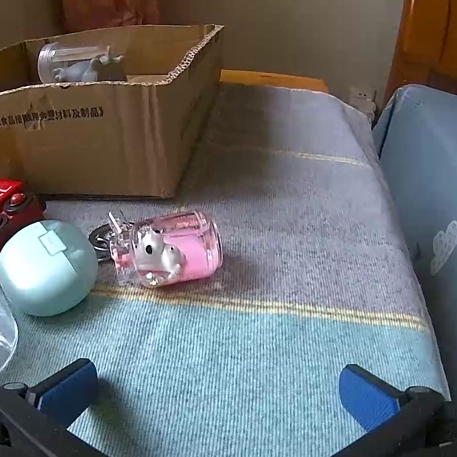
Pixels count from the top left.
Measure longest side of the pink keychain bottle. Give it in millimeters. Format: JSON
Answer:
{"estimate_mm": 52}
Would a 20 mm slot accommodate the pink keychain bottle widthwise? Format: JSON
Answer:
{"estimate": false}
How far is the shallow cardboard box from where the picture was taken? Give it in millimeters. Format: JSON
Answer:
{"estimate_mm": 191}
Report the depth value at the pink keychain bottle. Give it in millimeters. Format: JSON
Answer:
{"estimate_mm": 166}
